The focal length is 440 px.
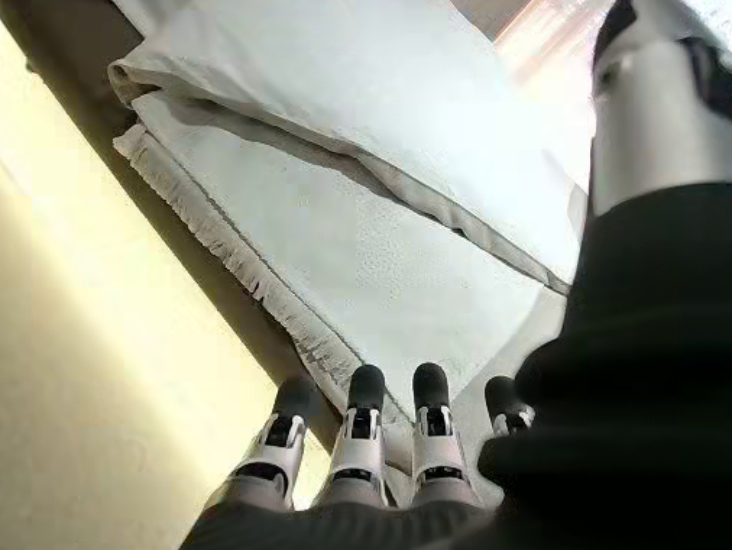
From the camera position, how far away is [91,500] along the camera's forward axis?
23.50 inches

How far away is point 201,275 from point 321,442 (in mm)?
308

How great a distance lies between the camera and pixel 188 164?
66.5 centimetres

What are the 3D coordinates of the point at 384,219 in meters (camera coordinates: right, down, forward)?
(0.028, -0.088, 0.690)

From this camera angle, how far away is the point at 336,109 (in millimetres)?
672

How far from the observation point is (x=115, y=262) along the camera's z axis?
0.782 m

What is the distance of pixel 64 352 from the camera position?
2.215 feet

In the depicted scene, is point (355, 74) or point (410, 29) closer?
point (355, 74)

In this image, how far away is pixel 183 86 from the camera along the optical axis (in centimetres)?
65.7

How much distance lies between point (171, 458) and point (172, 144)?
18.11 inches

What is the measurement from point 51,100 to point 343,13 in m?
0.509

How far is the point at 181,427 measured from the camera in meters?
0.720

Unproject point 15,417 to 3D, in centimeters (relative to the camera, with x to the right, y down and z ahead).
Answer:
(-43.9, 17.9, 59.8)

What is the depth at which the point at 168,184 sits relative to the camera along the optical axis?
0.677 m

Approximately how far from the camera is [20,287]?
685mm

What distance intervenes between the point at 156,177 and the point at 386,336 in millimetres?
412

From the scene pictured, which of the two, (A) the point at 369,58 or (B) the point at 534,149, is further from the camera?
(B) the point at 534,149

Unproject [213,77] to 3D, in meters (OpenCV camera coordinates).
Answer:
(-0.212, -0.278, 0.640)

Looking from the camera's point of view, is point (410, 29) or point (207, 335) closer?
point (207, 335)

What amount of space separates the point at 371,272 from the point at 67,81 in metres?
0.561

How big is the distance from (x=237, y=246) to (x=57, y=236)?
327mm
